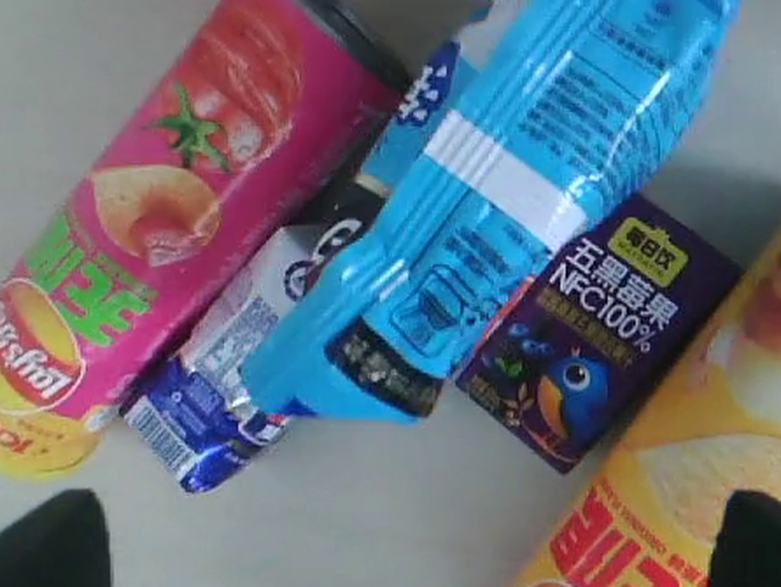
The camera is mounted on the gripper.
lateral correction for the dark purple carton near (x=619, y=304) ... Right
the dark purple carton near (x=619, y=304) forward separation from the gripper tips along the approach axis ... 16.1 centimetres
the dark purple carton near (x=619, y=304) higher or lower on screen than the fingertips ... Higher
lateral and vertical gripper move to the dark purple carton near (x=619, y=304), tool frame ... Right: 6.8 centimetres / down: 2.1 centimetres
